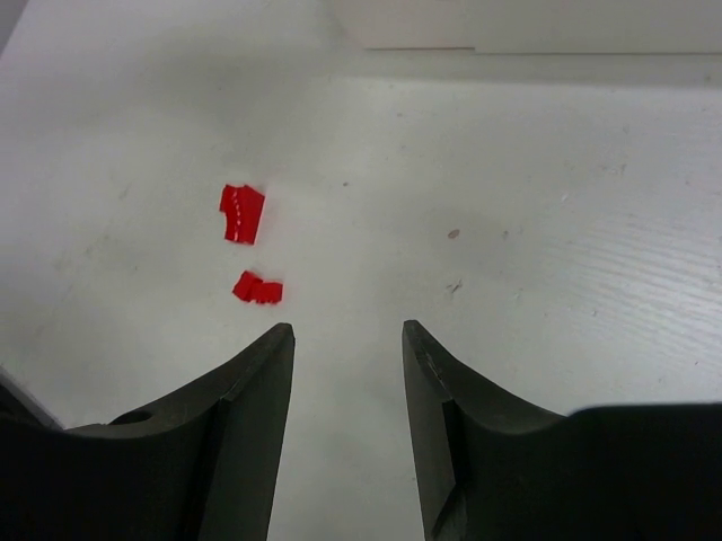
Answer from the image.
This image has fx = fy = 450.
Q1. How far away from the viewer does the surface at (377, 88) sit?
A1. ~258 mm

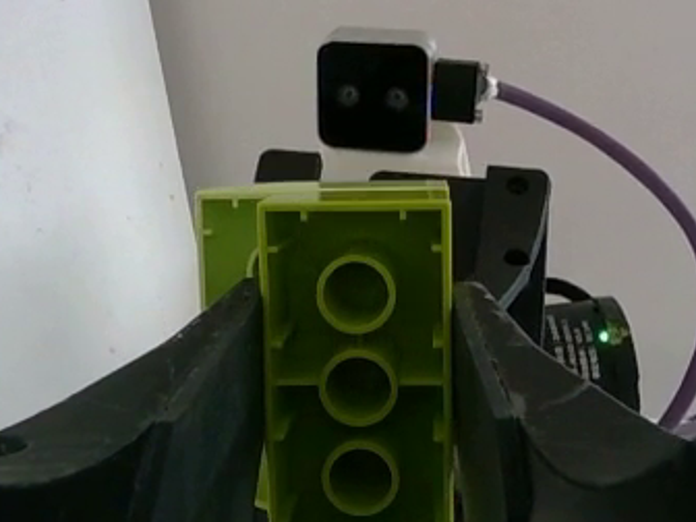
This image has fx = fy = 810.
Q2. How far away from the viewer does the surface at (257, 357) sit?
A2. ~132 mm

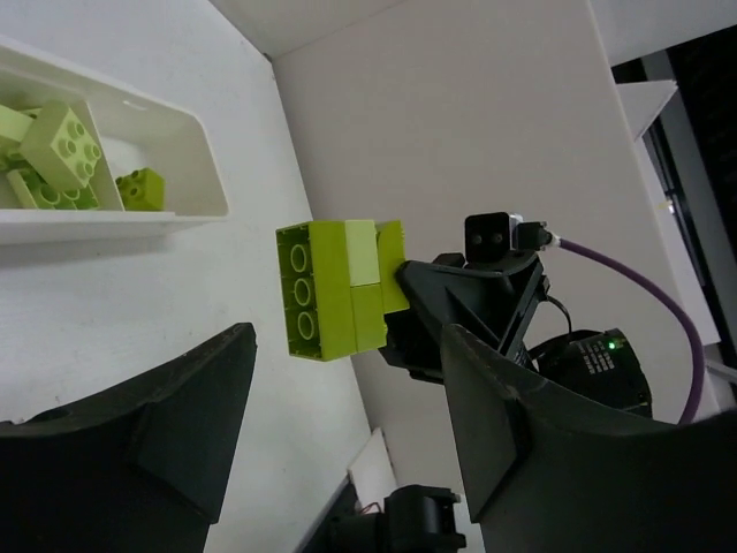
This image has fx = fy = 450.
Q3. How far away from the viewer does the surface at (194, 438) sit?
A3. ~98 mm

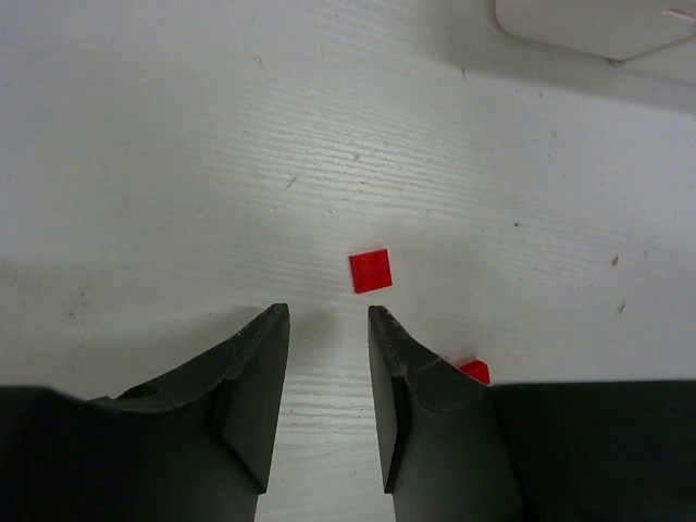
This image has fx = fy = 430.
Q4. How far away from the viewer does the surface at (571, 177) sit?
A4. ~212 mm

